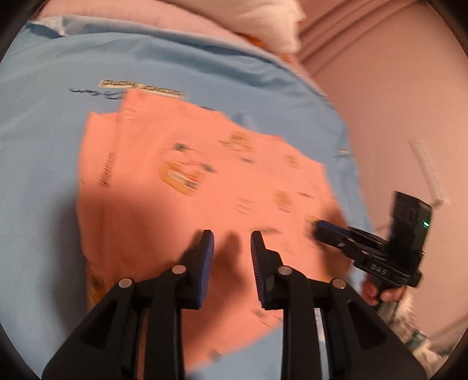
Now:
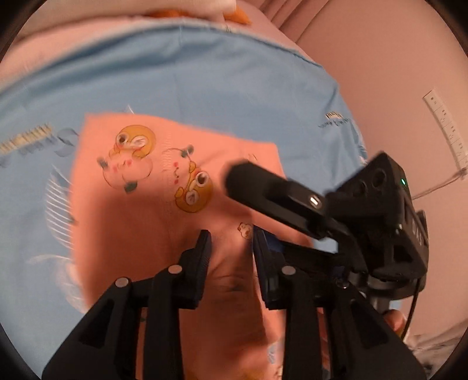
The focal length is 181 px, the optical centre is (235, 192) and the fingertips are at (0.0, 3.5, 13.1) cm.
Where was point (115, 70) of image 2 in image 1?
[229, 75]
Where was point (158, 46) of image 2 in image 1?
[260, 73]
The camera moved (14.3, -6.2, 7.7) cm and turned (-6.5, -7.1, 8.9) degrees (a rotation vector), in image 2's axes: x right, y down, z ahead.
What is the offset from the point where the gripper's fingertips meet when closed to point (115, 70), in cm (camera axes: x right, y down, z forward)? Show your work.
Match in image 1: (229, 75)
Lens distortion: too large to triangulate
Depth by eye ≈ 15.1 cm
Right of the camera ≈ -15.3 cm
Down from the camera ≈ -15.7 cm
From the fingertips = (right, down, depth) - fingertips = (-15.3, -15.7, 15.1) - (0.0, 3.5, 13.1) = (-15.3, -19.2, 2.0) cm
Between the fingers? no
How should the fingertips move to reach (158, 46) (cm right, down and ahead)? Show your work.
Match in image 1: (260, 73)
Lens distortion: too large to triangulate
Depth by eye ≈ 16.2 cm
Right of the camera ≈ -10.2 cm
Down from the camera ≈ -19.2 cm
From the fingertips = (right, down, depth) - fingertips = (-10.2, -19.2, 16.2) - (0.0, 3.5, 13.1) = (-10.2, -22.7, 3.1) cm
Between the fingers? no
